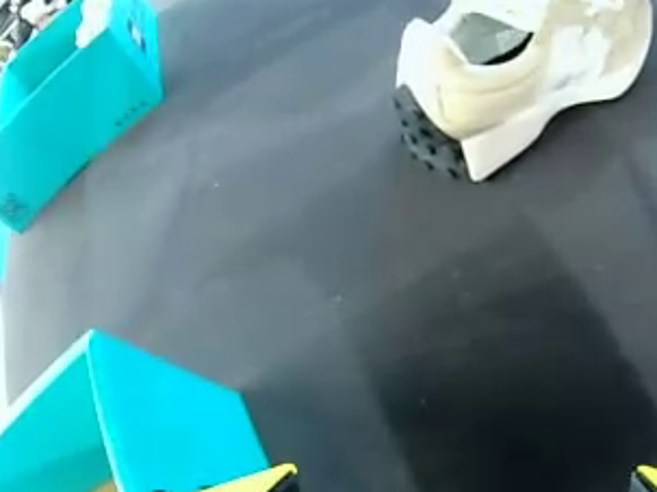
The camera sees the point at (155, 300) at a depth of 40 cm.
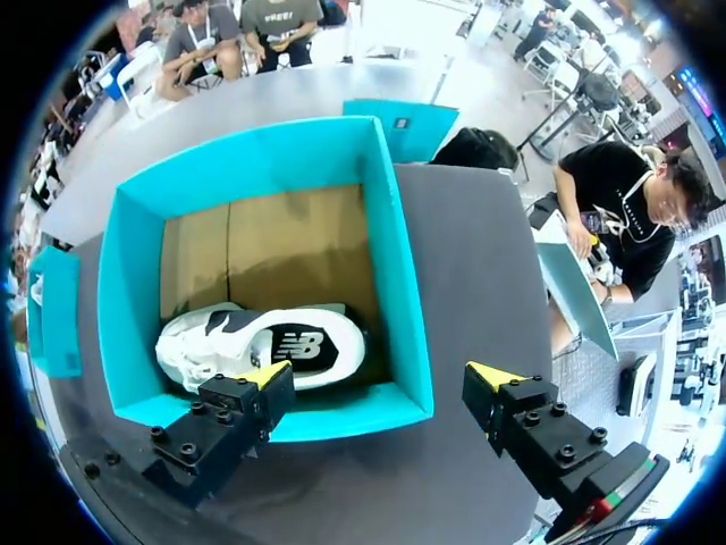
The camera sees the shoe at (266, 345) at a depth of 20 cm.
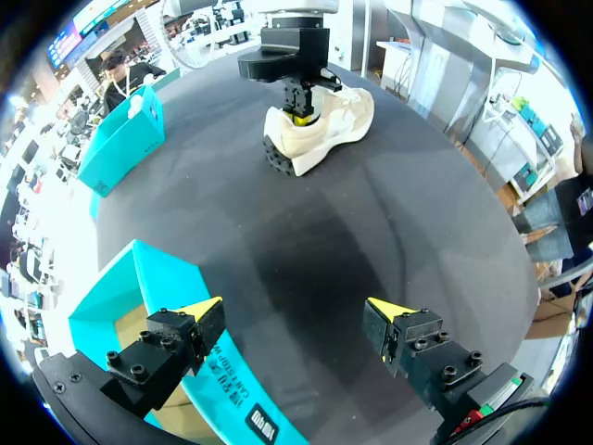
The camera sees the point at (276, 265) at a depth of 29 cm.
